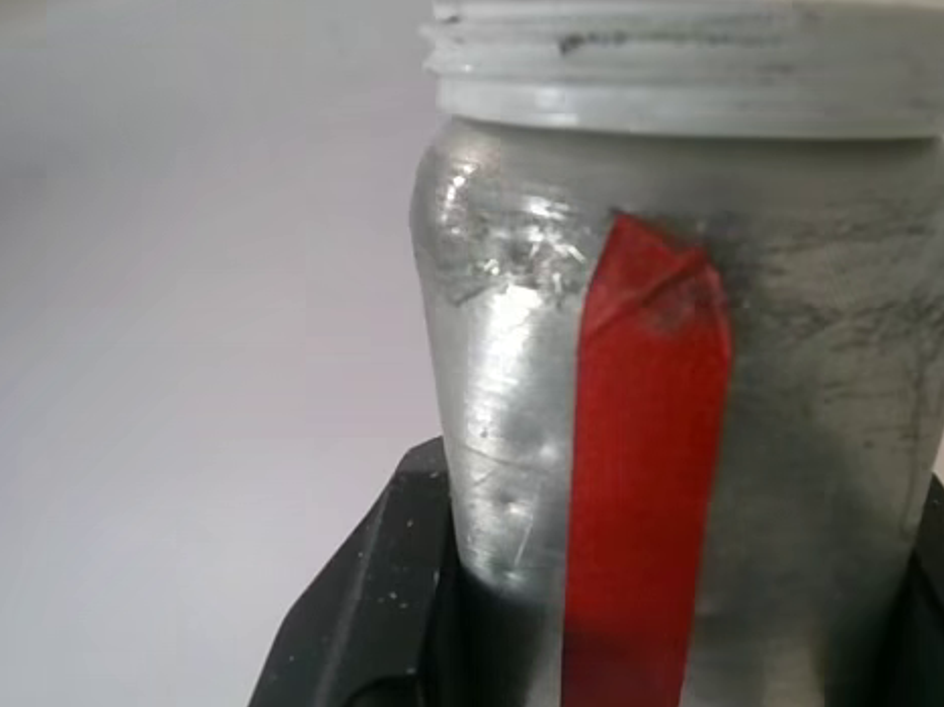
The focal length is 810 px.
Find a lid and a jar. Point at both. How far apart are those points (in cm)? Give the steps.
Lid: pixel (730, 69), depth ~ 5.3 cm
Jar: pixel (760, 136), depth ~ 5.4 cm
Gap in the image plane ~ 0.5 cm
Depth gap = 5.4 - 5.3 = 0.1 cm
Straight-line distance = sqrt(gap in the image plane**2 + depth gap**2) = sqrt(0.5**2 + 0.1**2) = 0.5 cm
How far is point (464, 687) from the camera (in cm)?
7.1
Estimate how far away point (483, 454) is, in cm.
6.2
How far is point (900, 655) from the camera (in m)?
0.069
